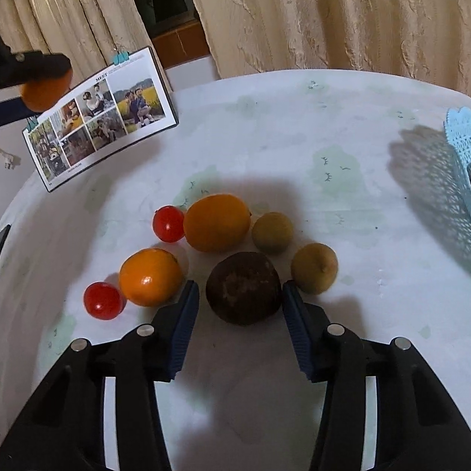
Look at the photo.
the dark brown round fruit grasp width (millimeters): 39
